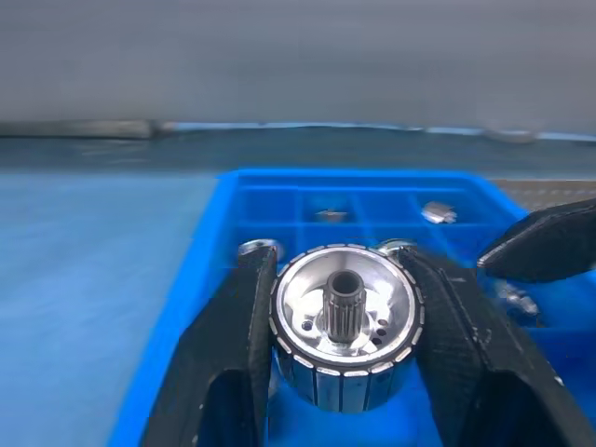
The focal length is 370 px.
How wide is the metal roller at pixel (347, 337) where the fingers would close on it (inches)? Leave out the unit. 1.3
